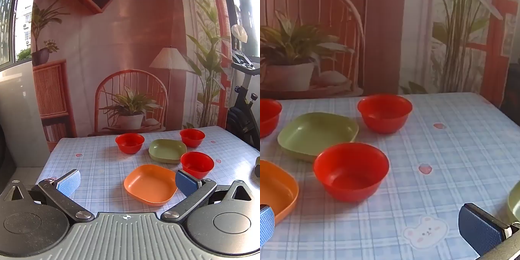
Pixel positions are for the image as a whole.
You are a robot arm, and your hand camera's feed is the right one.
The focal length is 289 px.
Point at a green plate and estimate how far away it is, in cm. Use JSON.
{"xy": [317, 134], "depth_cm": 59.6}
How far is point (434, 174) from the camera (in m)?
0.50
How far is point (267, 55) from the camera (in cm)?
78.8
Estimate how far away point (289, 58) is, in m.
0.80
